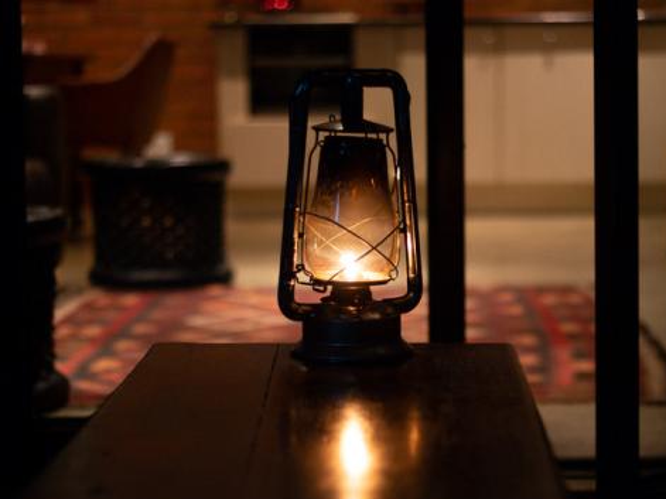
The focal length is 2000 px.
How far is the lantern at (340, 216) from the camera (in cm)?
255.0
